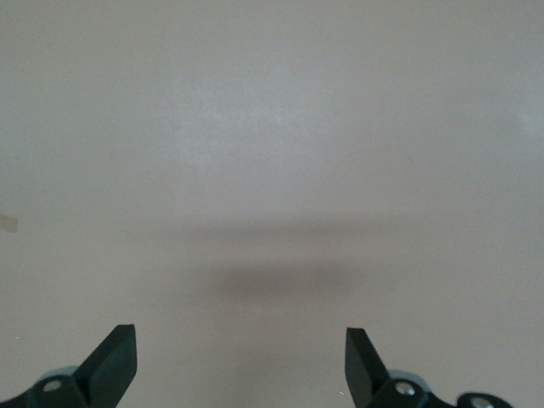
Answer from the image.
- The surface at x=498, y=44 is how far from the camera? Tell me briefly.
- 22.1 inches from the camera.
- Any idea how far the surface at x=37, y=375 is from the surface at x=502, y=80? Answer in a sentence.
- My estimate is 35.7 inches.
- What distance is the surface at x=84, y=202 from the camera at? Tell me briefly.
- 22.3 inches or so.
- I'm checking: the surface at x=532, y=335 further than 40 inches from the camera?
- no
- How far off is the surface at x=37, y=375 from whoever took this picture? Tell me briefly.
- 23.4 inches.
